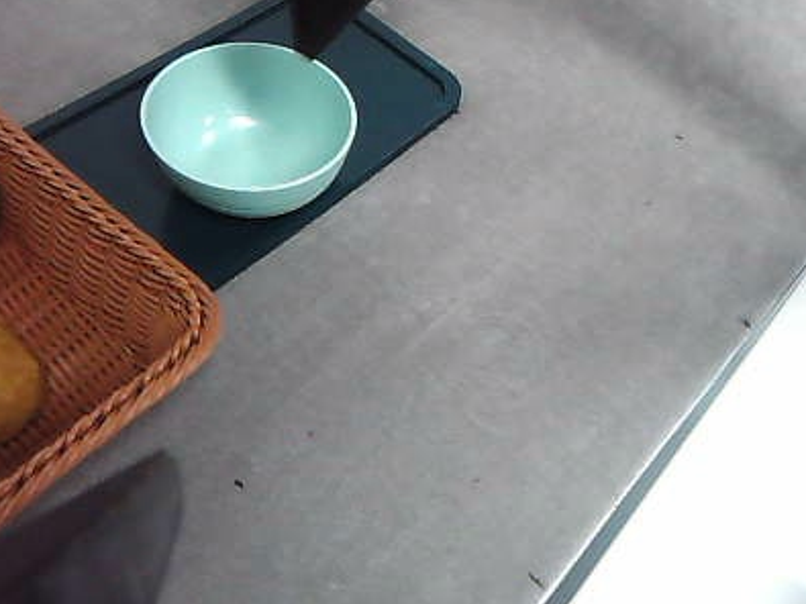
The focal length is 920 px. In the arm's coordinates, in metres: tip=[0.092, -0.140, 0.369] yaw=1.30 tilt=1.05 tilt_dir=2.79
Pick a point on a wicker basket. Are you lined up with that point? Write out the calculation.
Wicker basket: at (119, 321)
Spot straight below the gripper: below the picture
Offset right in the picture ≈ -0.174 m
Offset up in the picture ≈ 0.231 m
Picture right, in the arm's axes = (cos(yaw), sin(yaw)) = (cos(1.30), sin(1.30)) = (0.267, 0.964)
Picture up, in the arm's axes = (-sin(yaw), cos(yaw)) = (-0.964, 0.267)
Move = offset right × picture right + offset up × picture up = -0.174 × (0.267, 0.964) + 0.231 × (-0.964, 0.267) = (-0.269, -0.106) m
Goal = tip + move = (0.092, -0.140) + (-0.269, -0.106) = (-0.177, -0.246) m
Length of the move = √((-0.269)² + (-0.106)²) = 0.289 m
Lined up (within 0.02 m)? 0.289 ≥ 0.02, so no
